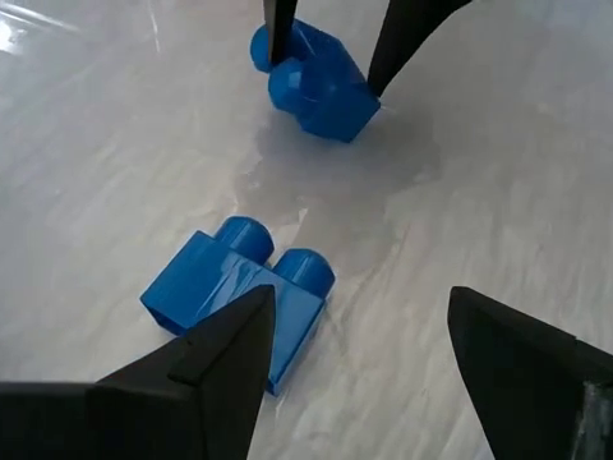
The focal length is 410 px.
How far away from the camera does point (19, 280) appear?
0.643 ft

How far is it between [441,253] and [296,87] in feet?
0.38

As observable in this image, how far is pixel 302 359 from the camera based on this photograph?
0.19 metres

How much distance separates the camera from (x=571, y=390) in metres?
0.06

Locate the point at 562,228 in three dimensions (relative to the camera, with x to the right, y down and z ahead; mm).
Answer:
(146, -1, 232)

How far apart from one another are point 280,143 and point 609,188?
20.4cm

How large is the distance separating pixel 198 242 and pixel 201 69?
15.5cm

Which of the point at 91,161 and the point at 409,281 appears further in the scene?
the point at 91,161

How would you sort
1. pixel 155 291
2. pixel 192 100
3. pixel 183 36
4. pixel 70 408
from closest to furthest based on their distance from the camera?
pixel 70 408 < pixel 155 291 < pixel 192 100 < pixel 183 36

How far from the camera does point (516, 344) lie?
0.07m

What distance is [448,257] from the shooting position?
8.55 inches

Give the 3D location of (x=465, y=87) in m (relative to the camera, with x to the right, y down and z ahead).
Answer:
(0.112, -0.100, 0.288)

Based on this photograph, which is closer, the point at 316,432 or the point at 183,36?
the point at 316,432

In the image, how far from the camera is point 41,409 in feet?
0.12

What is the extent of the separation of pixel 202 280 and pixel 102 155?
0.12 m

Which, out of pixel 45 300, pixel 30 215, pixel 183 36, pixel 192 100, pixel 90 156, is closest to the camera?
pixel 45 300

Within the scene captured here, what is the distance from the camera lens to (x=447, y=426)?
0.17m

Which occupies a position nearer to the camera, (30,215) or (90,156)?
(30,215)

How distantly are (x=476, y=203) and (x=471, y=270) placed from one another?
0.145 ft

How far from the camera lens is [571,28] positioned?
336 millimetres

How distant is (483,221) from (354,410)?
126 millimetres

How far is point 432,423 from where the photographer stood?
0.17 meters

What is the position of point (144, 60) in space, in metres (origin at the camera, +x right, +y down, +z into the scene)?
(-0.109, -0.114, 0.280)
